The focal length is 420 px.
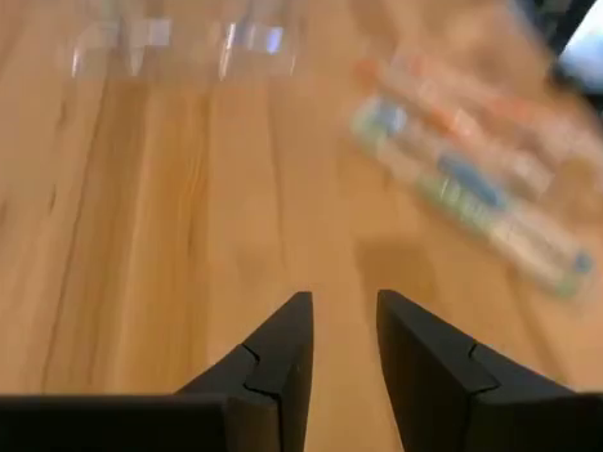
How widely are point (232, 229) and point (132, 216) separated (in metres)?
0.06

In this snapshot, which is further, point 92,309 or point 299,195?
point 299,195

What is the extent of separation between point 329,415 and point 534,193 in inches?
8.31

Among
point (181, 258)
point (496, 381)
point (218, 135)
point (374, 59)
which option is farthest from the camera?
point (374, 59)

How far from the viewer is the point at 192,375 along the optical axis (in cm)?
20.3

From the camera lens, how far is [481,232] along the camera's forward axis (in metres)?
0.27

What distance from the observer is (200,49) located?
35.5cm

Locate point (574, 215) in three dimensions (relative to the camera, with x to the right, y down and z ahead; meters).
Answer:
(0.189, -0.007, 0.284)

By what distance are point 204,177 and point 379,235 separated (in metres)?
0.12

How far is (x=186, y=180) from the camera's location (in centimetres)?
27.3

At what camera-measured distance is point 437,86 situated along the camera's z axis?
35.3cm

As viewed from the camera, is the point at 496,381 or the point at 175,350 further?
the point at 175,350

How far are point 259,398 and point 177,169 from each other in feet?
0.80

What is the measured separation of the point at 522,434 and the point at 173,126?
11.62 inches

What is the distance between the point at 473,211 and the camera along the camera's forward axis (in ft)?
0.90

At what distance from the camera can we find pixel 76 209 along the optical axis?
0.25m

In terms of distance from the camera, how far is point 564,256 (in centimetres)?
25.9

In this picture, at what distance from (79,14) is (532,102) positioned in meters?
0.40

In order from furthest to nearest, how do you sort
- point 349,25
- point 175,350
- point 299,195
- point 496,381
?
point 349,25
point 299,195
point 175,350
point 496,381

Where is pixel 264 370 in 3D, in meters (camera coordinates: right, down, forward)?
(-0.006, 0.022, 0.064)

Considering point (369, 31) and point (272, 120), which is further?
point (369, 31)

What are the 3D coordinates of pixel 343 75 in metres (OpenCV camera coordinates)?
(0.035, -0.127, 0.351)

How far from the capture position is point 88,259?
23.5 centimetres
